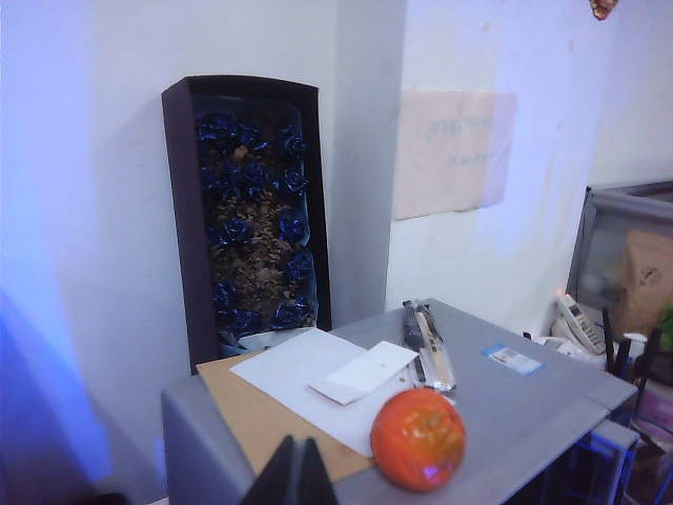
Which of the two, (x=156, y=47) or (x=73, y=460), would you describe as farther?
(x=73, y=460)

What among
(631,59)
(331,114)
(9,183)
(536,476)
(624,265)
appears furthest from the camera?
(631,59)

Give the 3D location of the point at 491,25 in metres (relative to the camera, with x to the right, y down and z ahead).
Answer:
(0.250, -0.390, 0.821)

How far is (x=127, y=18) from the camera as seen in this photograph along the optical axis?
0.672 m

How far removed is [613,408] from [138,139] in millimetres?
720

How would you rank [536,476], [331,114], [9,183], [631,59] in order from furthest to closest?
[631,59] > [331,114] > [9,183] > [536,476]

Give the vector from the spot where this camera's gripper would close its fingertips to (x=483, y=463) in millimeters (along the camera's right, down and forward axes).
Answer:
(132, 149, 332)

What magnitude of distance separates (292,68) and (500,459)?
0.687 meters

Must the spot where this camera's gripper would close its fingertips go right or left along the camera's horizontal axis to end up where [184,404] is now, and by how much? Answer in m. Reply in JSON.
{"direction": "left", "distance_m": 0.153}

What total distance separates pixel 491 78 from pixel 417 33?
190 millimetres

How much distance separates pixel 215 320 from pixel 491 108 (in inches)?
23.99

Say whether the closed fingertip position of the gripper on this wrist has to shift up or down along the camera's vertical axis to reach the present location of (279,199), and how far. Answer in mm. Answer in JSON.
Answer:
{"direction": "up", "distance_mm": 128}

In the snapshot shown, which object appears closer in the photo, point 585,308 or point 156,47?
point 156,47

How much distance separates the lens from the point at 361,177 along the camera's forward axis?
2.826 ft

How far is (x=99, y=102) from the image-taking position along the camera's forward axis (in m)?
0.678

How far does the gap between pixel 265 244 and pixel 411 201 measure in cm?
26.0

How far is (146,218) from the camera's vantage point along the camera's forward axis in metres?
0.757

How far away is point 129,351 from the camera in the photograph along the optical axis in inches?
31.50

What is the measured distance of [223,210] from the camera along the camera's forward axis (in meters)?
0.737

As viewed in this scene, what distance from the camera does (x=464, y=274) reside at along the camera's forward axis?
37.82 inches

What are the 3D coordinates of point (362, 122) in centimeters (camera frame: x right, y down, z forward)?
(2.9, -23.0, 83.8)

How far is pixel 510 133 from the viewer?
92.3cm

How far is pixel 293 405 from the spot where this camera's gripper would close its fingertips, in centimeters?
40.9

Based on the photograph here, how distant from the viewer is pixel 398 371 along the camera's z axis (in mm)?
553

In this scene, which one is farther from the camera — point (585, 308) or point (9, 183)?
point (585, 308)

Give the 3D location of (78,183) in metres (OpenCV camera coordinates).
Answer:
(-0.384, -0.101, 0.690)

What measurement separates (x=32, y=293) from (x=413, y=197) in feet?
1.983
